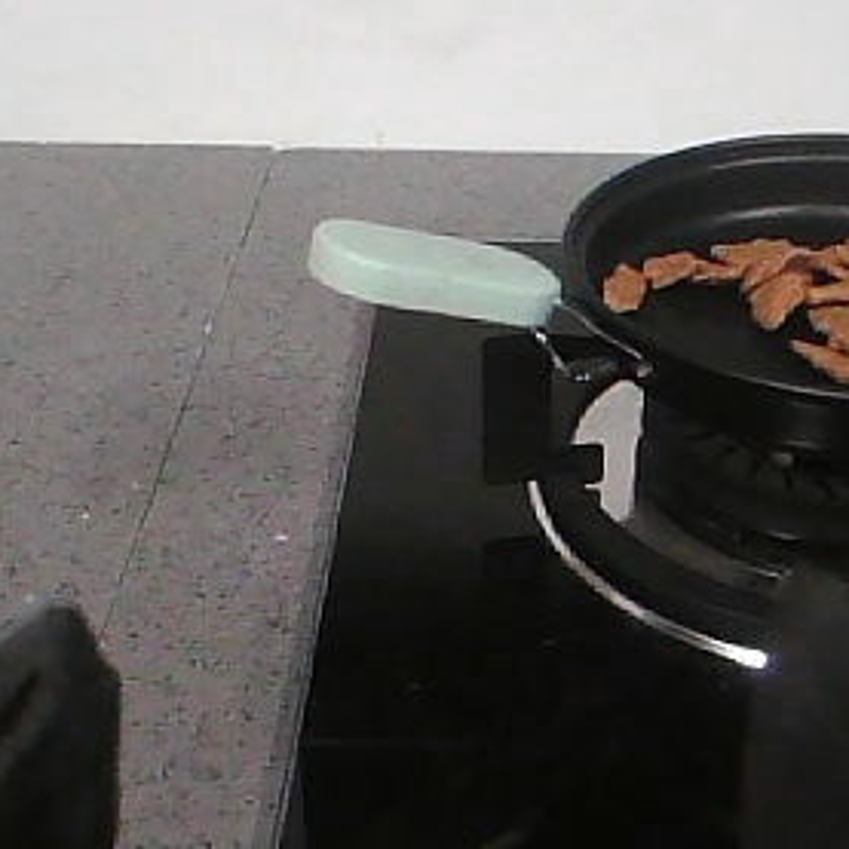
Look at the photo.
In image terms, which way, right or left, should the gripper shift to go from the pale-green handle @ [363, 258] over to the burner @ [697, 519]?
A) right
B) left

A

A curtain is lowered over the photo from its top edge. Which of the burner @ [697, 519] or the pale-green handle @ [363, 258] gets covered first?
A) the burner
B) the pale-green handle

B

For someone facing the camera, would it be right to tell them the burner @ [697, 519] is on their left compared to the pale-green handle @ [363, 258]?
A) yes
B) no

A

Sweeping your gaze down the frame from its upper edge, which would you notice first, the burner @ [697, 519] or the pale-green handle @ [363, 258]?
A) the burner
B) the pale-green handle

B

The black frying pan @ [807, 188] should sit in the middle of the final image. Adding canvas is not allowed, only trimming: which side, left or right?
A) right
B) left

B

